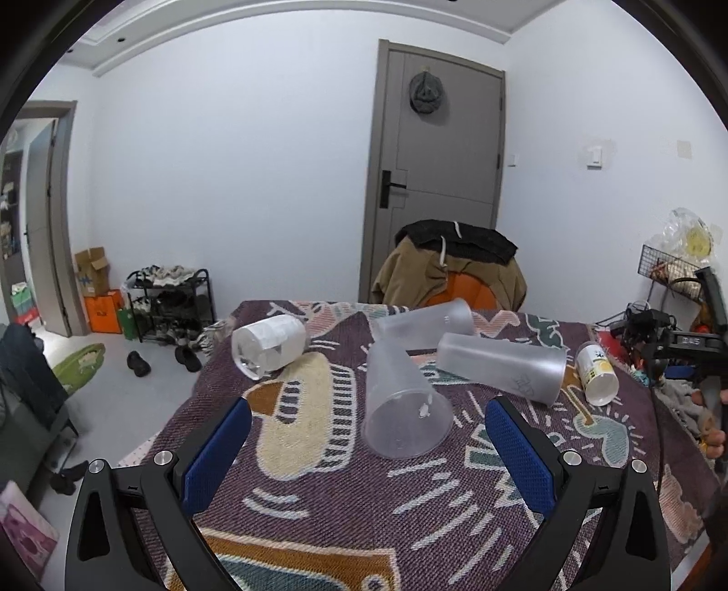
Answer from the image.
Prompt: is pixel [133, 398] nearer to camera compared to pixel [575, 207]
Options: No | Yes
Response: No

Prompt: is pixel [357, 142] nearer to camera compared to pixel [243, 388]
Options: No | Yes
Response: No

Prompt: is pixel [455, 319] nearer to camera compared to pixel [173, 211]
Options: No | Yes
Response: Yes

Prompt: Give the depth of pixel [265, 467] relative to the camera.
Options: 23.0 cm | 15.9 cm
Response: 23.0 cm

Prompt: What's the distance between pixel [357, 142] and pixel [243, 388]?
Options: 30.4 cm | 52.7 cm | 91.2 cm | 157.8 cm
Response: 157.8 cm

